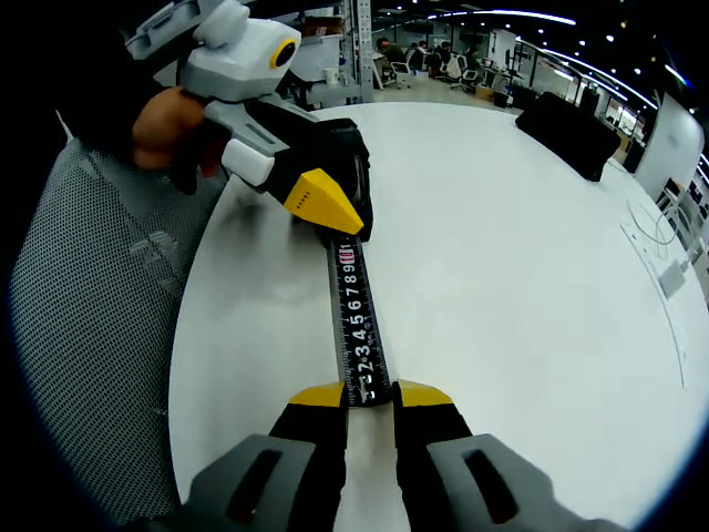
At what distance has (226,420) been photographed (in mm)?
111

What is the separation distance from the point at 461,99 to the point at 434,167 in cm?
399.9

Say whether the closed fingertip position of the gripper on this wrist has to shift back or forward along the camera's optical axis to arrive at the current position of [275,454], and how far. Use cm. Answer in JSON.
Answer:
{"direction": "back", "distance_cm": 7.6}

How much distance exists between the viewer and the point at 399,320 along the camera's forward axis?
0.486 feet

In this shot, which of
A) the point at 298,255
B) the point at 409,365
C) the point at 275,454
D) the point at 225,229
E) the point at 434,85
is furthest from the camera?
the point at 434,85

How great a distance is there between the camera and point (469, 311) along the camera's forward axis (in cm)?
14.7

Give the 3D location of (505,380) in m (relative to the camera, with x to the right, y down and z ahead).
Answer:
(0.090, 0.069, 0.118)

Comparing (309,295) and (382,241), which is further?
(382,241)

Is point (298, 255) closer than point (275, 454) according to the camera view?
No

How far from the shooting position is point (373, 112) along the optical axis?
388 millimetres

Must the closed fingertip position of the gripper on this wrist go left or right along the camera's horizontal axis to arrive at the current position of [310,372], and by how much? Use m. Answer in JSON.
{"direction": "left", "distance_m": 0.036}

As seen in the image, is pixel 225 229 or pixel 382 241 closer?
pixel 382 241

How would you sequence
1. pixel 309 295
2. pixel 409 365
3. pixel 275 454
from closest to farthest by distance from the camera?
1. pixel 275 454
2. pixel 409 365
3. pixel 309 295

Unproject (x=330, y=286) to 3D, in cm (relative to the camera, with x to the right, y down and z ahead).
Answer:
(-2.3, 1.0, 16.6)

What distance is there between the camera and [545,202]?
0.22m

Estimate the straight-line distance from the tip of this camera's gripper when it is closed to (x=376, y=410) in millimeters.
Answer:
19

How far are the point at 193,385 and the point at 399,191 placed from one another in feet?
0.82

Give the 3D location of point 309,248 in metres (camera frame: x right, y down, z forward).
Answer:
(-0.044, -0.019, 0.187)

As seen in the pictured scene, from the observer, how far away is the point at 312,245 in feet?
0.62

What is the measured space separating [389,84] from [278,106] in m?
4.41

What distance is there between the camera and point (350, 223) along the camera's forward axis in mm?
143

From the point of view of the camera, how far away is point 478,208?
206 mm

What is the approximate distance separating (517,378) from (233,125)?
0.24 m

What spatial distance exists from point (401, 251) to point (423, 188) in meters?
0.09

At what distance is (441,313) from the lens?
0.15 meters

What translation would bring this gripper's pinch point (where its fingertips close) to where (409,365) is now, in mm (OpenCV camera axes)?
(23, -6, 6)

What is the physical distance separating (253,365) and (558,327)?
0.735 feet
